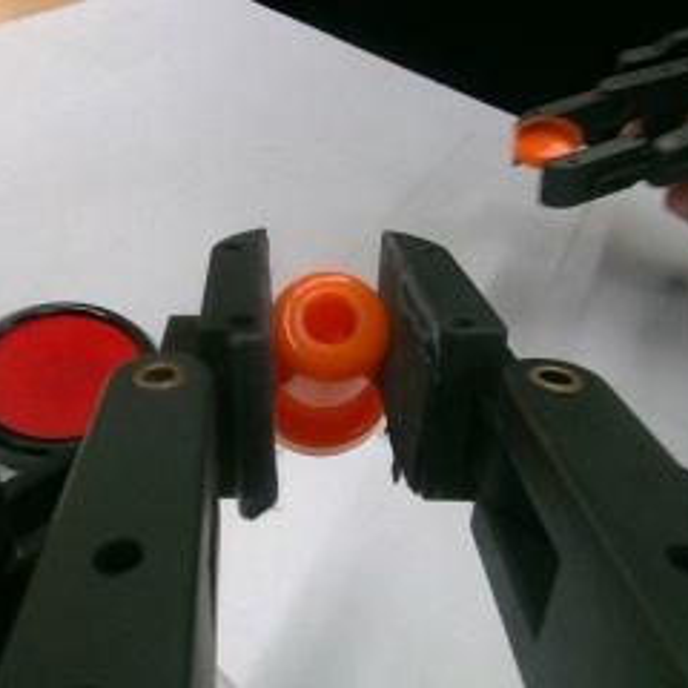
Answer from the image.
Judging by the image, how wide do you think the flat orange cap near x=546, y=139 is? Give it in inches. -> Looks like 1.1 inches.
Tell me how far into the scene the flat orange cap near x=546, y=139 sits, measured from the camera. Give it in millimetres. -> Close to 264 millimetres.
